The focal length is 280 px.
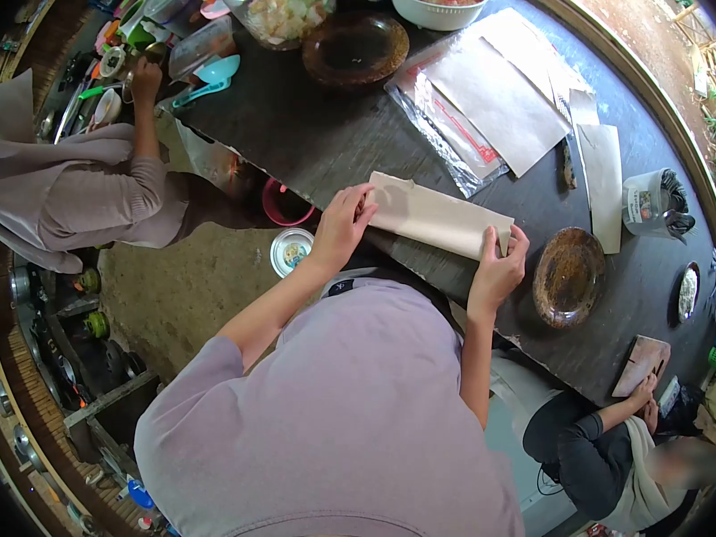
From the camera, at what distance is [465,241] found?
0.448m

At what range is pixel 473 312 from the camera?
1.347 ft

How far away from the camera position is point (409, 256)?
47.3 centimetres

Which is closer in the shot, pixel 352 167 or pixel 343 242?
pixel 343 242

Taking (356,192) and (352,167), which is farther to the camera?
(352,167)

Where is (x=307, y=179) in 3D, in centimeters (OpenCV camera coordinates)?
(-9.2, -16.3, 47.9)

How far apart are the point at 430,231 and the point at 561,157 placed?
31.8cm

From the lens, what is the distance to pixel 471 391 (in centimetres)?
40.0

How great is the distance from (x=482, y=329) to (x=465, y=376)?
86mm

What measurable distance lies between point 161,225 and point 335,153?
51.9 cm

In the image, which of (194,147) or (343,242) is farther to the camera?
(194,147)

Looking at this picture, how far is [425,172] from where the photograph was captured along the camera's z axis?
0.448 m

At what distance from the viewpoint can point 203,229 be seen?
1.488 metres

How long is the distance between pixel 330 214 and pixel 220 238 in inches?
52.94

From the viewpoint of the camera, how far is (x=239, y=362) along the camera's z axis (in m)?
0.337

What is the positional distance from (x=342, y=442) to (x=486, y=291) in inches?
12.32

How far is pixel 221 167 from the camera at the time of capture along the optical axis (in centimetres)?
111.1

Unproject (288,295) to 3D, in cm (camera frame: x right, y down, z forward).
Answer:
(-10.7, 4.2, 41.7)

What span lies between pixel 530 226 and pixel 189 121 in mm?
767

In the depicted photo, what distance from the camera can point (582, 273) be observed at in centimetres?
41.5

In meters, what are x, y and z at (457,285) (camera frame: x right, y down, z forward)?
(0.178, 0.032, 0.471)
